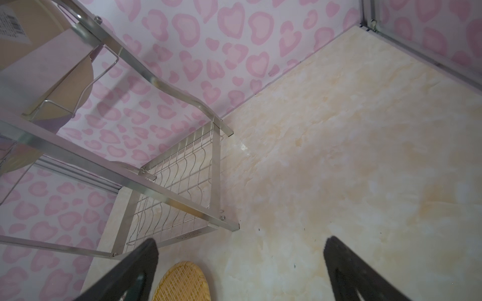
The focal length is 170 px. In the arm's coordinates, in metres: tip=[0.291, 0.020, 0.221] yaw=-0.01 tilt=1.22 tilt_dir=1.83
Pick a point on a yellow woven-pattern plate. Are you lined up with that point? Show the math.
Yellow woven-pattern plate: at (183, 284)
Going straight down, the gripper lands at: (331, 276)
Offset right in the image ≈ -0.287 m
Offset up in the image ≈ -0.008 m
Image right, in the arm's axes = (cos(yaw), sin(yaw)) = (cos(-0.01), sin(-0.01)) = (1.000, -0.010)
Image up, in the arm's axes = (-sin(yaw), cos(yaw)) = (0.010, 1.000)
Move = offset right × image right + offset up × image up = -0.287 × (1.000, -0.010) + (-0.008) × (0.010, 1.000) = (-0.287, -0.005) m
Target = tip + move = (0.291, 0.020) + (-0.287, -0.005) = (0.004, 0.015) m
Distance to move = √((-0.287)² + (-0.005)²) = 0.287 m
Lined up (within 0.02 m)? 0.287 ≥ 0.02, so no
